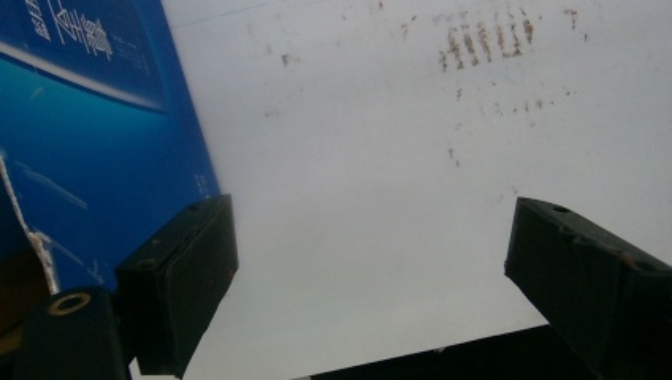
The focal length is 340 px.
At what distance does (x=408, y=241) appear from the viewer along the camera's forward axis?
0.904 ft

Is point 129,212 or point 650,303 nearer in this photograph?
point 650,303

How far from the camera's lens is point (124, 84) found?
171mm

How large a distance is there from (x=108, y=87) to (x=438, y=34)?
213 mm

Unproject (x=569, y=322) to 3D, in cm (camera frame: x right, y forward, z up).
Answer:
(5.3, 7.7, -3.0)

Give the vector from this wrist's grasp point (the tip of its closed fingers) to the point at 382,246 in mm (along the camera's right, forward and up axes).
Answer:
(28, 164, -39)

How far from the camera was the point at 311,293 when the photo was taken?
0.925 feet

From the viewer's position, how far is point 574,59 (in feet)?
0.833

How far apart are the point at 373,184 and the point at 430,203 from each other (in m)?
0.048

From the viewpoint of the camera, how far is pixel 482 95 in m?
0.258

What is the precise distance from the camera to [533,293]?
0.292 ft

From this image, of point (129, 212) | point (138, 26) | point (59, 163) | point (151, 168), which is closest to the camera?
point (59, 163)

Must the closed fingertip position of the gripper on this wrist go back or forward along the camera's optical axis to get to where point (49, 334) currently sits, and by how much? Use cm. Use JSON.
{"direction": "back", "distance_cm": 5.8}

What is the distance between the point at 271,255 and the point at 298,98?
12.5cm

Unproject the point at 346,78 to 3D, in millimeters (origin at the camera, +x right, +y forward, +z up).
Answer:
(9, 254, 83)

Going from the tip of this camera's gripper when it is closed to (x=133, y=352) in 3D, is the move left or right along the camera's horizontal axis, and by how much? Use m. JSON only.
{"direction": "left", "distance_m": 0.051}

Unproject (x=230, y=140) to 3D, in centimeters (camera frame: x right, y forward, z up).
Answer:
(-7.9, 26.1, 3.8)

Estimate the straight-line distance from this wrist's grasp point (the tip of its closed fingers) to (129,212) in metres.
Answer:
0.108

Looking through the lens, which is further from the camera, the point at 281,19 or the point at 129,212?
the point at 281,19

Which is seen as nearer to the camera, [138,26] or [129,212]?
[129,212]

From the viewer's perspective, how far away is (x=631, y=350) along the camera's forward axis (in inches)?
2.57

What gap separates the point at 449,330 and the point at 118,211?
26.2 cm

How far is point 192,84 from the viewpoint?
0.254m

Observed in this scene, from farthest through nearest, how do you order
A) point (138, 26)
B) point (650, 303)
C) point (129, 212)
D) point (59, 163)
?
point (138, 26)
point (129, 212)
point (59, 163)
point (650, 303)

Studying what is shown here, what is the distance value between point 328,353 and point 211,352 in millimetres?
100

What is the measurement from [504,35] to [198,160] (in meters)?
0.239

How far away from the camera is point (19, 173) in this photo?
10.3 cm
